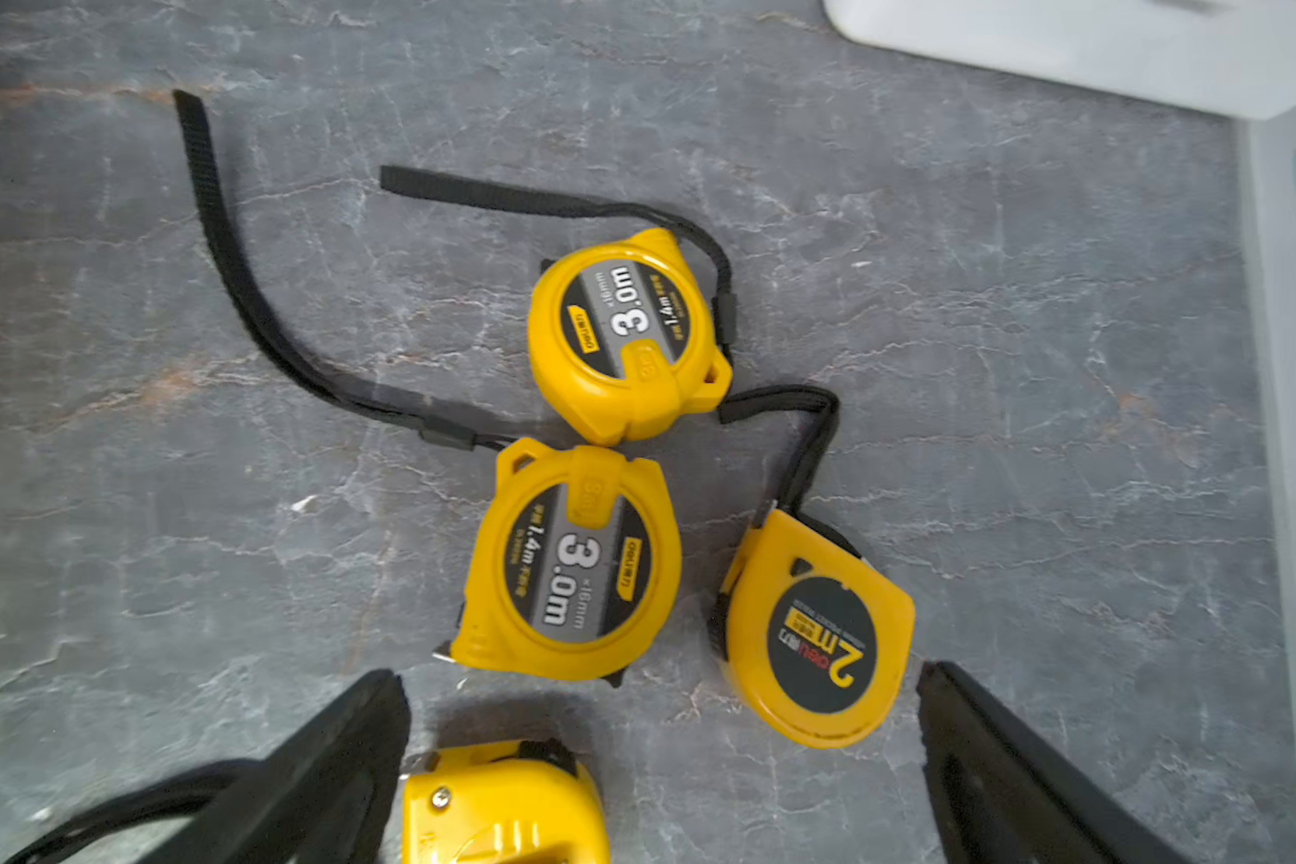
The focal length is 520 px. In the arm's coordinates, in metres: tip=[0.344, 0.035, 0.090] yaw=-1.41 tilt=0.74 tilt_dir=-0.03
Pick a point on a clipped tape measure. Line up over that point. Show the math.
Clipped tape measure: pixel (572, 581)
Spot straight below the gripper: (629, 661)
Error right in the image ~ -0.017 m
Error up in the image ~ 0.019 m
Image right, in the arm's axes = (cos(yaw), sin(yaw)) = (cos(-1.41), sin(-1.41)) = (0.160, -0.987)
Image up, in the arm's axes = (-sin(yaw), cos(yaw)) = (0.987, 0.160)
Move = error right * image right + error up * image up = -0.017 * (0.160, -0.987) + 0.019 * (0.987, 0.160) = (0.016, 0.020) m
Goal = tip + move = (0.344, 0.035) + (0.016, 0.020) = (0.360, 0.055) m
Length of the move = sqrt(0.016**2 + 0.020**2) = 0.026 m
Lined up before the move (within 0.02 m)? 0.026 >= 0.02, so no
